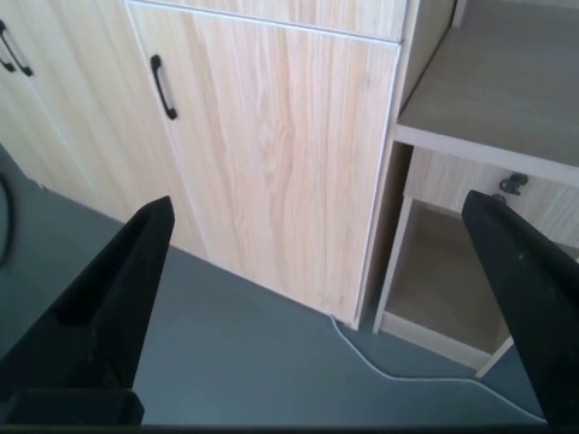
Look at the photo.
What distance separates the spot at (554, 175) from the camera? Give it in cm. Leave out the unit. 47.1
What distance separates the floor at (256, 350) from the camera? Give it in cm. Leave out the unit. 95.0
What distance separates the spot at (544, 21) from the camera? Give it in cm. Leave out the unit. 67.0
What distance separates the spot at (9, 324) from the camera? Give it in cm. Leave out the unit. 98.6
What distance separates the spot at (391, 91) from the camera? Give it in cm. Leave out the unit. 48.8
